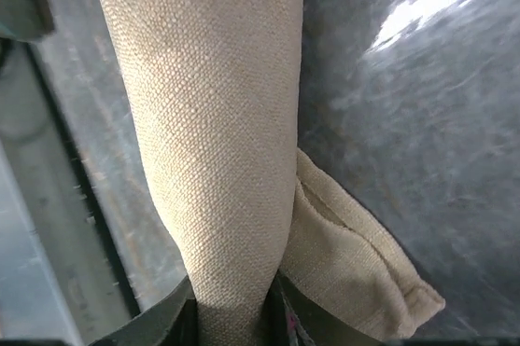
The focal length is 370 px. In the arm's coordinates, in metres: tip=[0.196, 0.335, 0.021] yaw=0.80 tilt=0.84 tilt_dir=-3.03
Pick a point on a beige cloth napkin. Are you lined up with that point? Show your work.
Beige cloth napkin: at (211, 65)
Spot straight below the gripper: (255, 265)
Error right in the image ≈ 0.015 m, ignoring height (the point only appears left of the landing spot because of the viewpoint)
Error up in the image ≈ 0.078 m
Image right, in the arm's axes = (cos(yaw), sin(yaw)) = (cos(0.80), sin(0.80)) = (0.697, 0.717)
Image up, in the arm's axes = (-sin(yaw), cos(yaw)) = (-0.717, 0.697)
Move = error right · image right + error up · image up = 0.015 · (0.697, 0.717) + 0.078 · (-0.717, 0.697) = (-0.045, 0.065) m
New position = tip + move = (0.196, 0.335) + (-0.045, 0.065) = (0.151, 0.400) m
Distance to move = √((-0.045)² + 0.065²) = 0.079 m
Lined up (within 0.02 m)? 0.079 ≥ 0.02, so no
